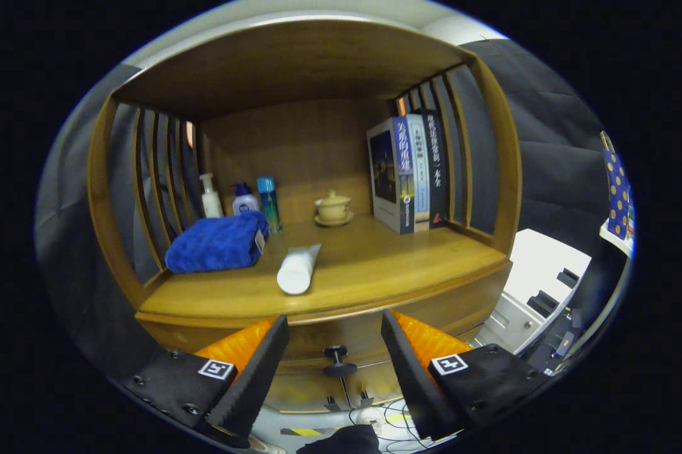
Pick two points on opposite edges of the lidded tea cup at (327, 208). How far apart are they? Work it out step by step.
Physical size ≈ 7.5 cm
Edge pixels: (316, 208), (348, 208)
Apparent size = 348 − 316 = 32 px
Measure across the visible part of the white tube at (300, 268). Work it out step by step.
Physical size ≈ 3.9 cm
Edge pixels: (281, 263), (312, 271)
Apparent size = √((312 − 281)² + (271 − 263)²) = 32 px
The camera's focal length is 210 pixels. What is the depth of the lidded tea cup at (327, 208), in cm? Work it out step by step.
Distance from the camera = focal length × physical size ÷ apparent size = 210 × 7.5 ÷ 32 = 49.2 cm
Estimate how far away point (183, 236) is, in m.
0.339
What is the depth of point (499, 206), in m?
0.240
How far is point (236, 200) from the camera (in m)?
0.474
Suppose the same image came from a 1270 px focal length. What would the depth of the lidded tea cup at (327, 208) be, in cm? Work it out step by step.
Distance from the camera = focal length × physical size ÷ apparent size = 1270 × 7.5 ÷ 32 = 297.7 cm
